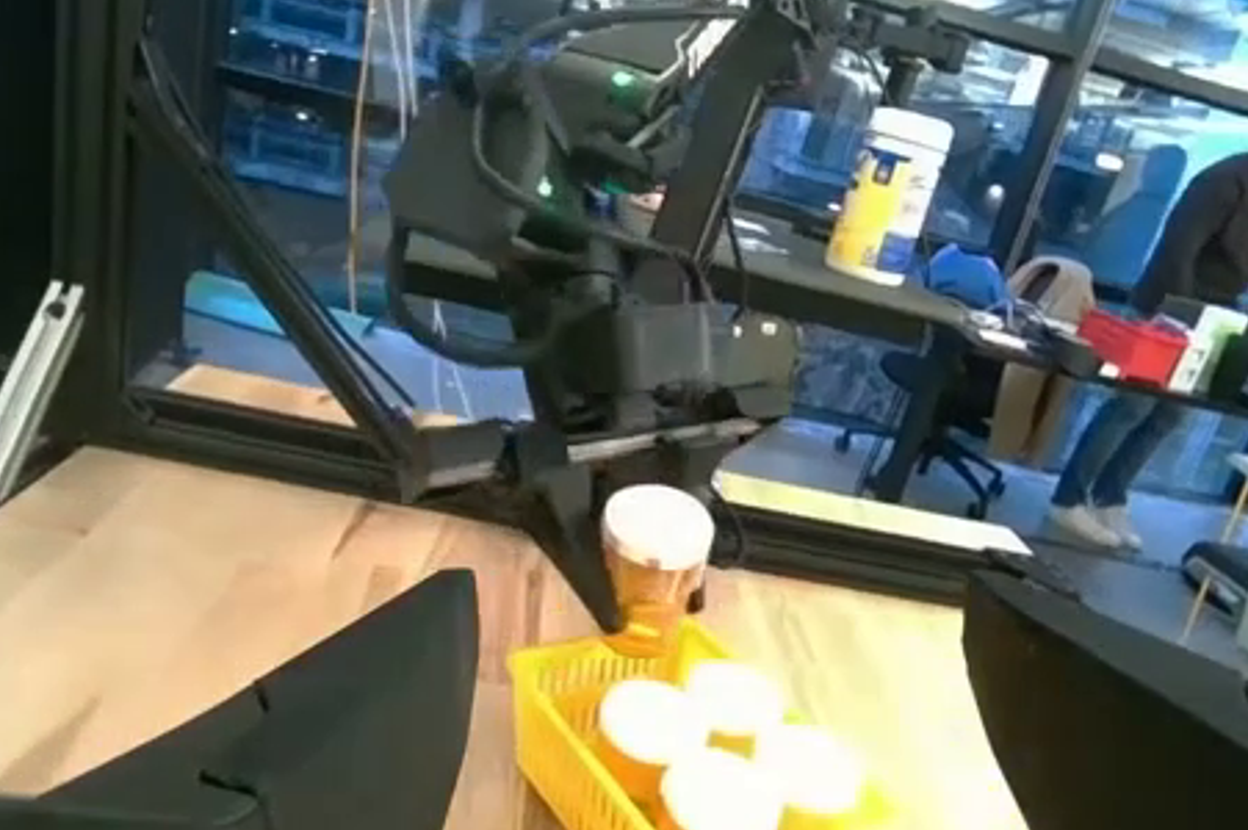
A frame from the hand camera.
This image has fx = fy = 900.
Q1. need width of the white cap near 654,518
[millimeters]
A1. 49

